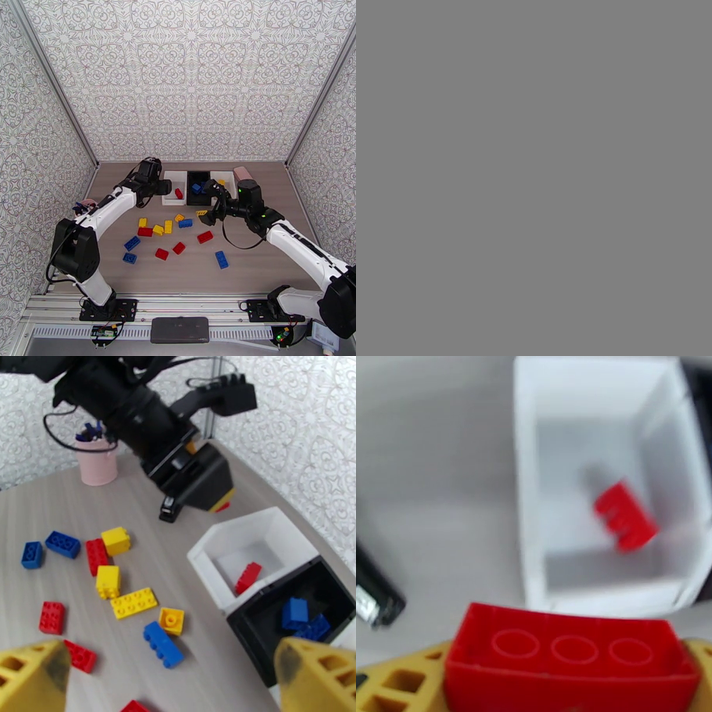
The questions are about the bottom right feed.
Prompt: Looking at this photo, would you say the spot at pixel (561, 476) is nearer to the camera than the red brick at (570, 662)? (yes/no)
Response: No

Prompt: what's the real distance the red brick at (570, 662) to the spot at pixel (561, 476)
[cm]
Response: roughly 20.5 centimetres

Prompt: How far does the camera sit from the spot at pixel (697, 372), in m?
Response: It's roughly 0.199 metres from the lens.

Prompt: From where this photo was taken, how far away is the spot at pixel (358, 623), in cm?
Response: Roughly 23.5 centimetres.

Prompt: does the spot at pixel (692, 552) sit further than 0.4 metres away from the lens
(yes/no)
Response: No

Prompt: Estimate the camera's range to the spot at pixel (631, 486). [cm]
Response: I'd say 26.3 centimetres.

